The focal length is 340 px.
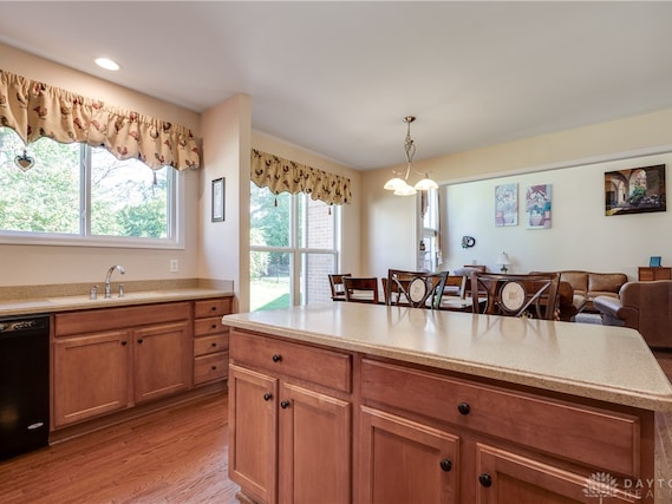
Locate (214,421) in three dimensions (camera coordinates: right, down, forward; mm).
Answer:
(-887, 1241, 2488)

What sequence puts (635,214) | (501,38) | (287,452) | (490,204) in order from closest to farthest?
1. (287,452)
2. (501,38)
3. (635,214)
4. (490,204)

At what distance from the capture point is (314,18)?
206cm

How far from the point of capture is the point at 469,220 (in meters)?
7.60

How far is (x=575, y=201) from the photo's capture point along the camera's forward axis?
650cm

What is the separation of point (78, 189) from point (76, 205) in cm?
13

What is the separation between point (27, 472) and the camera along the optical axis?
188cm

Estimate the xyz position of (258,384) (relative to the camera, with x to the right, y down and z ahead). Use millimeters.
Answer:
(-340, 578, 1490)

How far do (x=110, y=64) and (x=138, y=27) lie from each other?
60 cm

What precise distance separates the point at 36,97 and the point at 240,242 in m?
1.73

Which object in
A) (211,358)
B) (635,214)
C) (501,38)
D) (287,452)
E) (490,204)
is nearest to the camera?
(287,452)

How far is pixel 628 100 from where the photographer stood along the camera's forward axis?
3085 mm

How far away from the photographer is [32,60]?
2.44 metres

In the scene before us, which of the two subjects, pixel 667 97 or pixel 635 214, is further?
pixel 635 214

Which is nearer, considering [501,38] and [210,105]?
[501,38]

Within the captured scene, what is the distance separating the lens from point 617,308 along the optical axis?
4220mm

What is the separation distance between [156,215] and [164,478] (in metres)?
2.20

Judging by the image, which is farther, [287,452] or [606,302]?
[606,302]

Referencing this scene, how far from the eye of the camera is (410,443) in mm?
1076

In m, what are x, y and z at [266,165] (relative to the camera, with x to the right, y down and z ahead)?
(-0.80, -0.99, 3.94)

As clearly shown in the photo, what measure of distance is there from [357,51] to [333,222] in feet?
9.91

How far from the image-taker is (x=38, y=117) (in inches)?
94.6

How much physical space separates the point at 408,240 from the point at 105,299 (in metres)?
3.81
